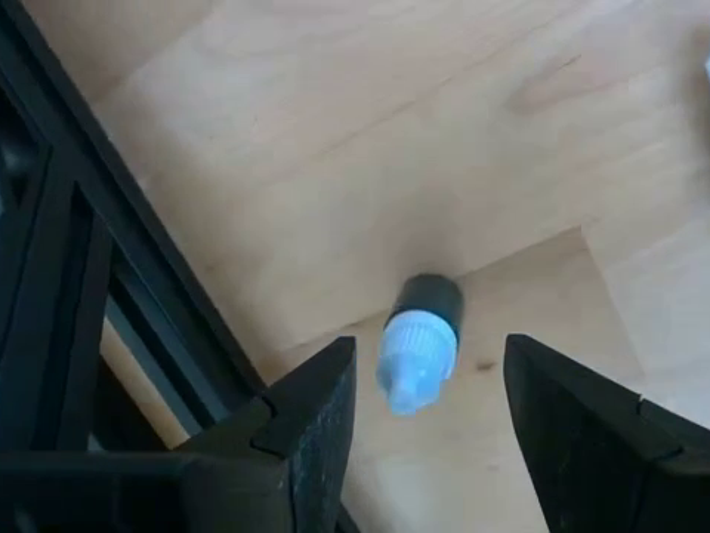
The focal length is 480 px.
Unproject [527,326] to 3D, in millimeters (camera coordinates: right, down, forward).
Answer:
(53, 18, 144)

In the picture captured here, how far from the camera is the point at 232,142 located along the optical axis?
143 millimetres

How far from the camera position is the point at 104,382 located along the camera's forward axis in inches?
6.86

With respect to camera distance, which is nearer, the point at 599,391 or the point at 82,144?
the point at 599,391

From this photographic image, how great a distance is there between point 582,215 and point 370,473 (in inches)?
4.53

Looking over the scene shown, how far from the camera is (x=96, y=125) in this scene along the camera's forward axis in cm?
14.8

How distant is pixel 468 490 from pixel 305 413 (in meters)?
0.127

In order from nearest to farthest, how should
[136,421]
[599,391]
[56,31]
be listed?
[599,391]
[56,31]
[136,421]

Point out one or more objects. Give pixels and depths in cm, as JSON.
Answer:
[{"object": "fallen dark dropper bottle", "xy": [420, 339], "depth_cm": 11.6}]

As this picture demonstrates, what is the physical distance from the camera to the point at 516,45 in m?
0.120

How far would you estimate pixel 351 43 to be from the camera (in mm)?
128

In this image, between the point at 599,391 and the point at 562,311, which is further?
the point at 562,311

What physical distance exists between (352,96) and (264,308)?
0.238 feet

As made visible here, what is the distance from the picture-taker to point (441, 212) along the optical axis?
0.138 meters

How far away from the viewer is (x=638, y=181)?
0.125 meters

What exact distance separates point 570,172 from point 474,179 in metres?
0.026

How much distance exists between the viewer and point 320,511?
0.074 m

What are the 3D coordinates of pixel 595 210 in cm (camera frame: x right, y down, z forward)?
(6.6, -1.5, 12.9)
